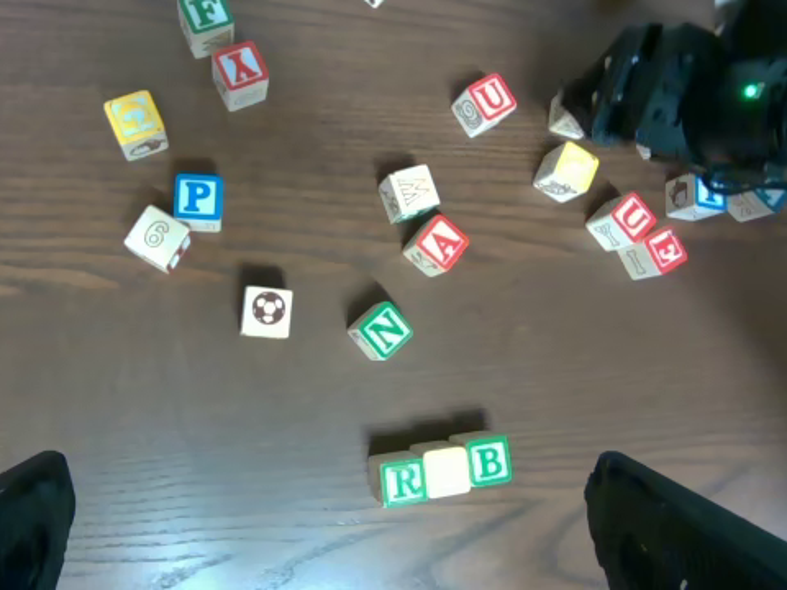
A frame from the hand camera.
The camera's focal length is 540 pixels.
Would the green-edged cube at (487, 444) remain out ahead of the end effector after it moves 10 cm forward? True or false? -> True.
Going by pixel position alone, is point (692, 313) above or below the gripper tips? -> Above.
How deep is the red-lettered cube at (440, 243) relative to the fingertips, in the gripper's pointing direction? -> 27.5 cm.
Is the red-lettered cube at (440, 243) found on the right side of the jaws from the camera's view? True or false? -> True.
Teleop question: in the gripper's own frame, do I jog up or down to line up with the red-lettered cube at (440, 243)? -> Down.
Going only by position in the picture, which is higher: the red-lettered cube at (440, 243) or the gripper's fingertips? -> The red-lettered cube at (440, 243).
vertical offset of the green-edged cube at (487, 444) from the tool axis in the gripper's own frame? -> Down: 17.4 cm.
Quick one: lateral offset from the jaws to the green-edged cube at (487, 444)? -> Right: 10.9 cm.
